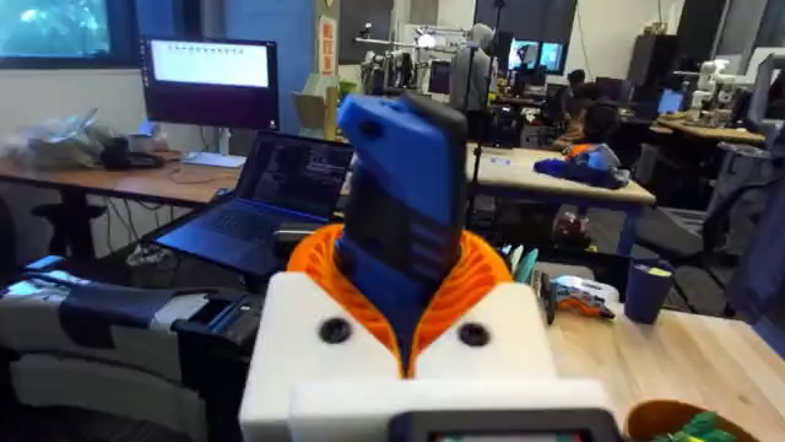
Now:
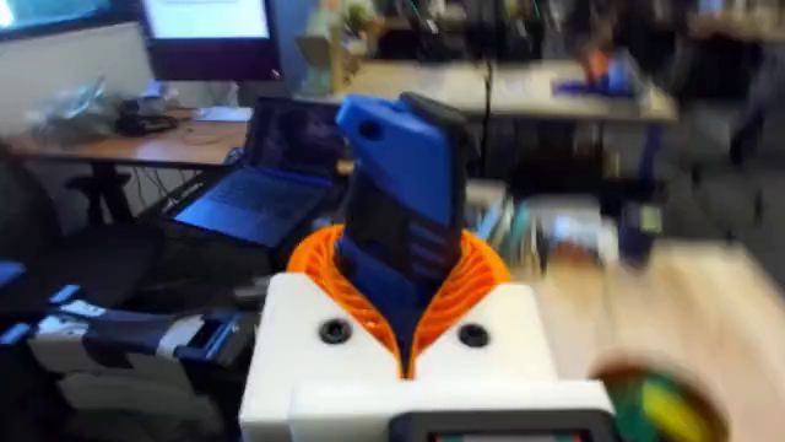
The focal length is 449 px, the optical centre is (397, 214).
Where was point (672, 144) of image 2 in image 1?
[645, 236]
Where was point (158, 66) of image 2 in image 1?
[154, 108]
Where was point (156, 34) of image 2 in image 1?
[156, 76]
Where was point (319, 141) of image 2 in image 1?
[318, 177]
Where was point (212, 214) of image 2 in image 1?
[199, 240]
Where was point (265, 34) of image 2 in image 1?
[266, 86]
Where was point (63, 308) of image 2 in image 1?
[40, 274]
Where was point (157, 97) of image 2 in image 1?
[148, 137]
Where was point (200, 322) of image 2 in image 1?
[204, 300]
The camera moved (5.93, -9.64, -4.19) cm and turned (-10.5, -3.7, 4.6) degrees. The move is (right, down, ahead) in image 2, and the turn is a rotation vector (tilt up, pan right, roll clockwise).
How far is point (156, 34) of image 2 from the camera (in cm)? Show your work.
In image 1: (156, 76)
Lens distortion: small
Corrected for the turn = (156, 76) rotated by (10.5, 3.7, -4.6) degrees = (163, 6)
Shift in y = 6 - 34 = -28 px
Pixels from centre = 6 - 214 = -208 px
Depth = (focal length × move down - pixels from centre × move ahead) / shift = (449 × (-9.64) - (-208) × (-4.19)) / (-28) = (-4328.36 - 871.52) / (-28) = -5199.88 / (-28) = 185.7 cm
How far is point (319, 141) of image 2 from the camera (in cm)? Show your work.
In image 1: (318, 177)
Lens distortion: small
Corrected for the turn = (318, 177) rotated by (10.5, 3.7, -4.6) degrees = (340, 98)
Shift in y = 98 - 141 = -43 px
Pixels from centre = 98 - 214 = -116 px
Depth = (focal length × move down - pixels from centre × move ahead) / shift = (449 × (-9.64) - (-116) × (-4.19)) / (-43) = (-4328.36 - 486.04) / (-43) = -4814.4 / (-43) = 112.0 cm
